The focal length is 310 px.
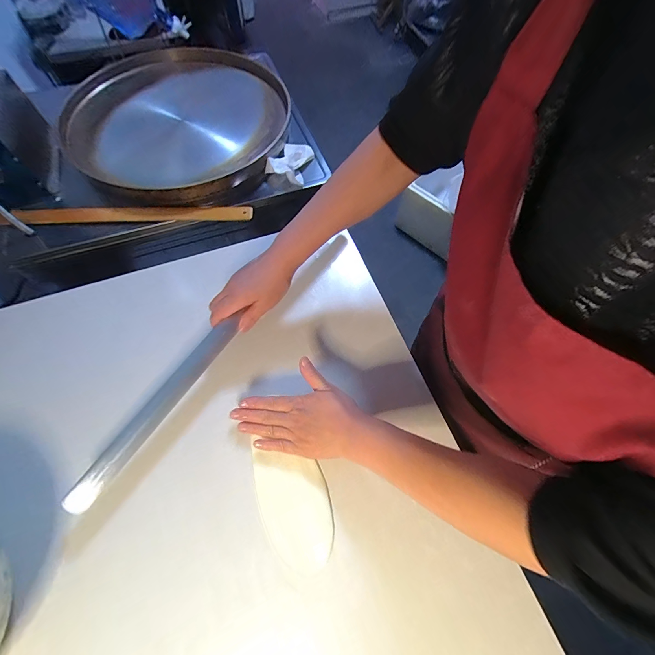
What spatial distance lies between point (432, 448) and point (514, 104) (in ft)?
0.964

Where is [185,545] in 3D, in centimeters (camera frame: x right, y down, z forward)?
(-18.6, 28.5, 40.7)

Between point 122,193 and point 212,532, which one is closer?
point 212,532

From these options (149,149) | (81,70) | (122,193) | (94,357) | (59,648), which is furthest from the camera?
(81,70)

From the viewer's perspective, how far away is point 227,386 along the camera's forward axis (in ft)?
1.559

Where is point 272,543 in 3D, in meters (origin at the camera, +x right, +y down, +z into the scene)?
(-0.072, 0.282, 0.405)

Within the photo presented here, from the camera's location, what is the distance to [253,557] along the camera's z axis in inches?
15.82

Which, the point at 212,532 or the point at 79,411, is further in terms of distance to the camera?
the point at 79,411

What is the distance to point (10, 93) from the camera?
718 mm

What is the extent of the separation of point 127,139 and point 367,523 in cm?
99.1

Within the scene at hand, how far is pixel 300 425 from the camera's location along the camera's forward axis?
1.352 ft

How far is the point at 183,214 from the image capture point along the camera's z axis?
0.733 metres

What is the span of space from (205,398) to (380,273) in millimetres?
1365

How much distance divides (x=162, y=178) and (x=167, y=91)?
0.306 m

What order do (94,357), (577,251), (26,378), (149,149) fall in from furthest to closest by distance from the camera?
(149,149), (94,357), (26,378), (577,251)

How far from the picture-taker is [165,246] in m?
0.780

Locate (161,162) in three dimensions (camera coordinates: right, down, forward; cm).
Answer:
(-43.6, -43.3, 81.7)

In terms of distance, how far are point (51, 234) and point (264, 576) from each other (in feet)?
2.667

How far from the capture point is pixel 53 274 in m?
0.729

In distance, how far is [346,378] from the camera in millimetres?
486

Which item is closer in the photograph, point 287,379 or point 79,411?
point 287,379

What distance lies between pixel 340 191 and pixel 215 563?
51.0cm

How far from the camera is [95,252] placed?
712 mm
